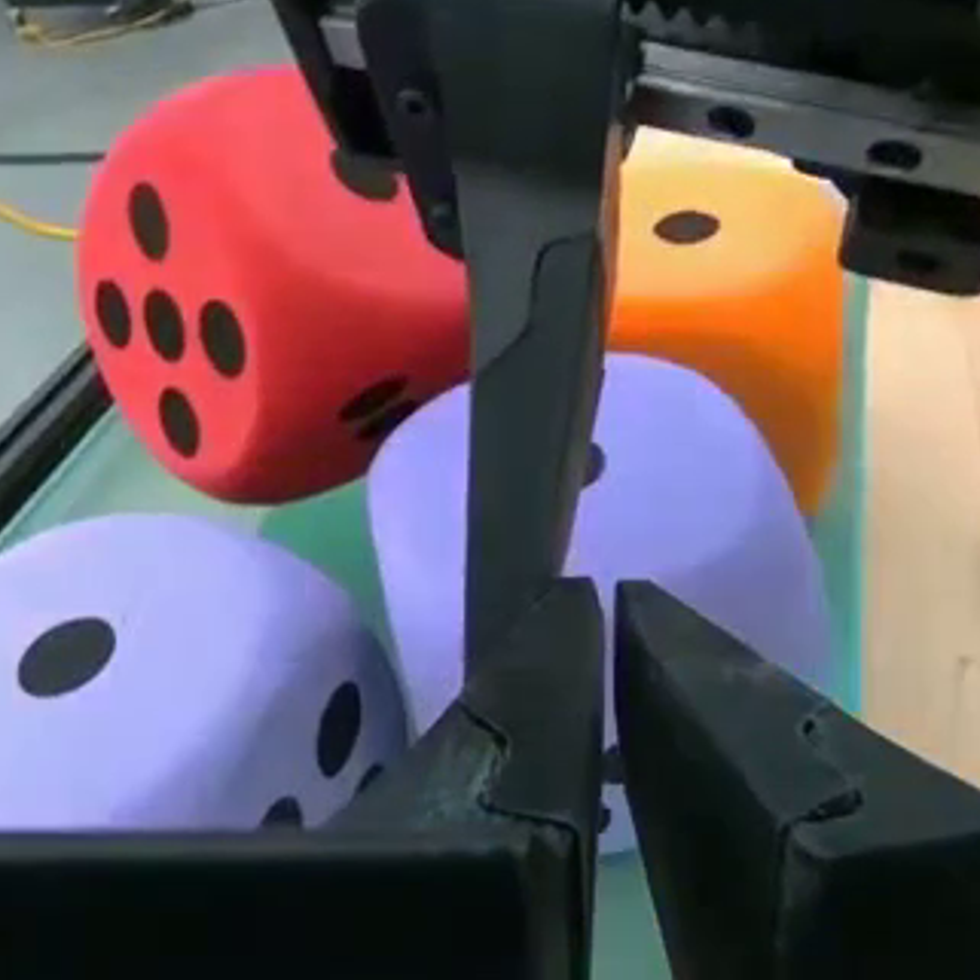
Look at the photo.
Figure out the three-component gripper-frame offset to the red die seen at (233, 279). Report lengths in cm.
left: 6.7 centimeters; up: 1.7 centimeters; forward: 10.6 centimeters
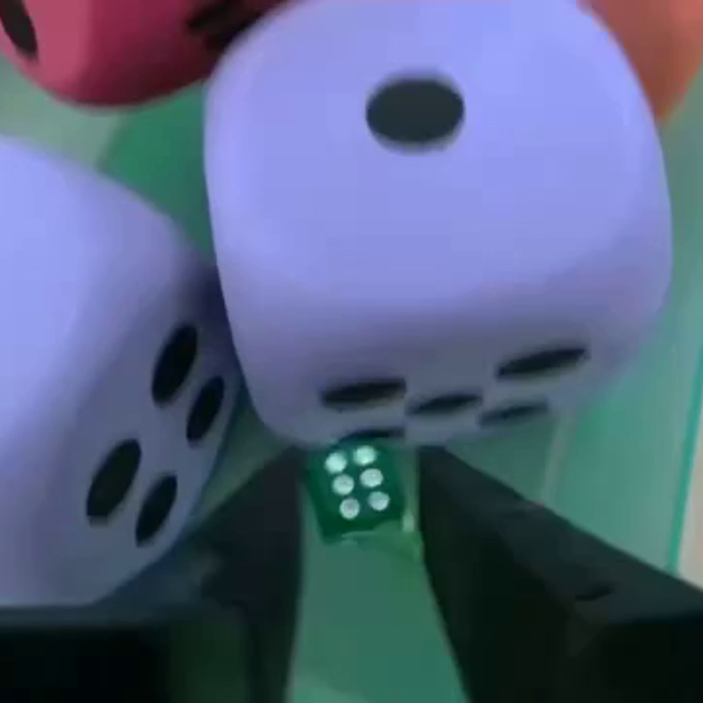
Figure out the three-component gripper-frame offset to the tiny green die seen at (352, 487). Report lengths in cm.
left: 0.1 centimeters; down: 0.1 centimeters; back: 0.5 centimeters
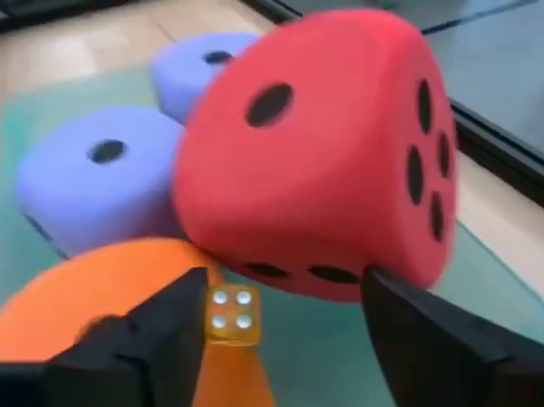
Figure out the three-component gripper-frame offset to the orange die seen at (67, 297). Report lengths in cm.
left: 6.8 centimeters; down: 1.1 centimeters; forward: 1.0 centimeters
